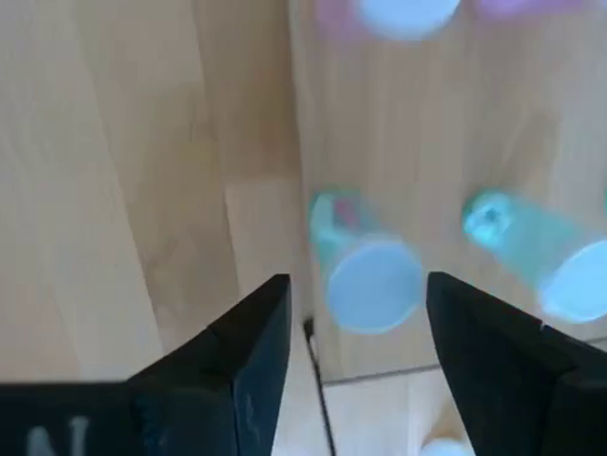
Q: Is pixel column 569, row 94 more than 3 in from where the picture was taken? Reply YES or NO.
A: YES
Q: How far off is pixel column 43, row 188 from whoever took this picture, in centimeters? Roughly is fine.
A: The depth is 20 cm.
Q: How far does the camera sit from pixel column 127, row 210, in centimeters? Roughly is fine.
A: Around 20 cm.
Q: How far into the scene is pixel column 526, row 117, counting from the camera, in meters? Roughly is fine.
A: Estimated at 0.16 m.
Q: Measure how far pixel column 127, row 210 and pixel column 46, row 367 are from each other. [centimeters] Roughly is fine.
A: Looks like 11 cm.
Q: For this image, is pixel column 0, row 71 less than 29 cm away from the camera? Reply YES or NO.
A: YES
